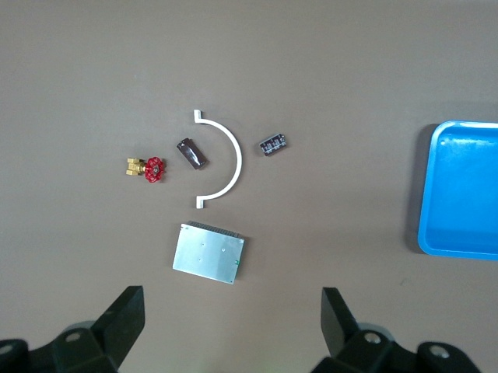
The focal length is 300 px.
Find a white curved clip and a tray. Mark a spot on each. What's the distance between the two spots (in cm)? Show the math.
White curved clip: at (198, 116), depth ~ 59.4 cm
Tray: at (459, 215), depth ~ 60.7 cm
Offset across the image ~ 56.3 cm
Depth offset = 60.7 - 59.4 = 1.3 cm
Straight-line distance = sqrt(offset across the image**2 + depth offset**2) = sqrt(56.3**2 + 1.3**2) = 56.3 cm
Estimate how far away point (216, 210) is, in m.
0.636
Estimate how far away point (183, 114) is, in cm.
61.6
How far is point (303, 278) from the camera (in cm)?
64.3
